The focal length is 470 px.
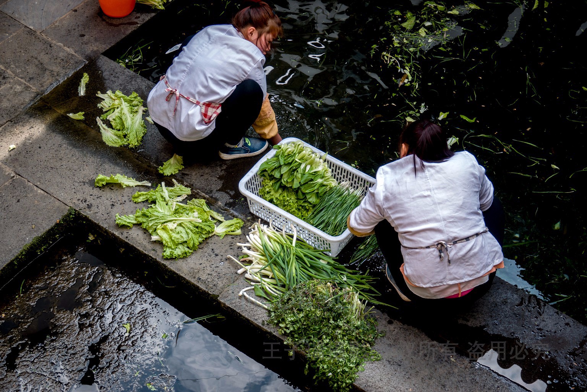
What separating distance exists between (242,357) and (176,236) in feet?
3.33

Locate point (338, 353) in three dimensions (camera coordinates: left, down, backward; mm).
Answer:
(-285, 1002, -2986)

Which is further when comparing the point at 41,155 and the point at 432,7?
the point at 432,7

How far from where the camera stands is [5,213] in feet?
12.4

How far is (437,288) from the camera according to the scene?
2.95 m

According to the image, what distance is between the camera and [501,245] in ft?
11.8

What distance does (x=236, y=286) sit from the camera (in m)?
3.42

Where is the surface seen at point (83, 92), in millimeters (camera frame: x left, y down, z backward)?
(2052, -1012, -4602)

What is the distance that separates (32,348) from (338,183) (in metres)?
2.60

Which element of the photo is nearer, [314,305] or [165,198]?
[314,305]

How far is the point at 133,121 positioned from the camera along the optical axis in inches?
171

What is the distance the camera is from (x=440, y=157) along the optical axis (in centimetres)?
280

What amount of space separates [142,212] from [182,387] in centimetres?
135

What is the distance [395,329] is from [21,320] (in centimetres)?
275

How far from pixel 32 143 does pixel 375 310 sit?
130 inches

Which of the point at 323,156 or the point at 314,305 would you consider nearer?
the point at 314,305

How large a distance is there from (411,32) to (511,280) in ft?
9.64

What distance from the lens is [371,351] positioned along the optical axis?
3.10 m

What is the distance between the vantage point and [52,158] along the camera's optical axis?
4129 millimetres

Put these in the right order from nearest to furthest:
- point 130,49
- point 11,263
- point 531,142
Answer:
point 11,263 → point 531,142 → point 130,49

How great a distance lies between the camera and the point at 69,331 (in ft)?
11.4

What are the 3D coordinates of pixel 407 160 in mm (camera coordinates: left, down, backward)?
(-685, -214, -2812)

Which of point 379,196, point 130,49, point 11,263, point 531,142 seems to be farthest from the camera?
point 130,49
